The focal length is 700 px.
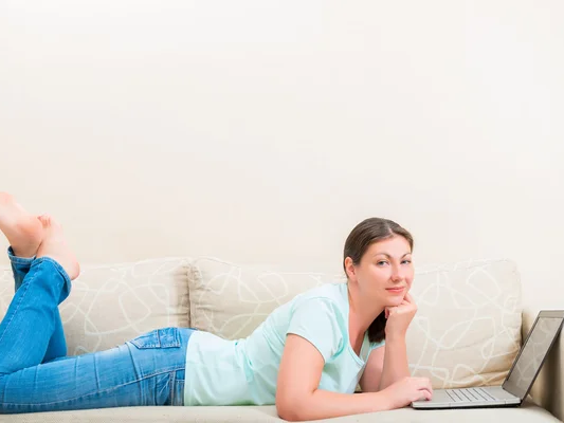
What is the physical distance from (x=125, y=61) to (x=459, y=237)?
1394mm

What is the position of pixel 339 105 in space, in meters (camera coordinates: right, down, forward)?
(0.21, -0.39, 2.55)

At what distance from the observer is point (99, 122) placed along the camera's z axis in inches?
103

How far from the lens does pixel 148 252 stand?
2.57 meters

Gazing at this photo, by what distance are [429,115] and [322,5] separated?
57cm

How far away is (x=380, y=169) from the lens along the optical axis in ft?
8.27

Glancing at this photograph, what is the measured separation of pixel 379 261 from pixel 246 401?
500mm

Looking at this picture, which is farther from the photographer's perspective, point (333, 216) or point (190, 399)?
point (333, 216)

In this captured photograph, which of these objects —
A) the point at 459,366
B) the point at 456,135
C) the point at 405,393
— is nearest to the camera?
the point at 405,393

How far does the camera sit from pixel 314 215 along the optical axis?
2.53 metres

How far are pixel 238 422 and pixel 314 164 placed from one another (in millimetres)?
1149

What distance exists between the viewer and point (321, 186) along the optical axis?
99.6 inches

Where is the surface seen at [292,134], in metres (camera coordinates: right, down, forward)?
(0.04, -0.28, 2.56)

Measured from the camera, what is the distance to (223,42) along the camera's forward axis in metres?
2.60

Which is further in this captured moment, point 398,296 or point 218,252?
point 218,252

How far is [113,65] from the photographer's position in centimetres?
262

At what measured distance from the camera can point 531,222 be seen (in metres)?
2.48

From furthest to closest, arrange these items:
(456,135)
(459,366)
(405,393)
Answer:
(456,135) > (459,366) > (405,393)

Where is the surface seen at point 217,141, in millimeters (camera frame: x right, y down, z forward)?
(-238, -260, 2574)

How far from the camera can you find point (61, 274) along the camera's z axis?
1873 millimetres

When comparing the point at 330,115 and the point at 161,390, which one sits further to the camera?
the point at 330,115

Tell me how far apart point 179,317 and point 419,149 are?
104cm

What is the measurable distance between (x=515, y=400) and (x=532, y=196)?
97 cm
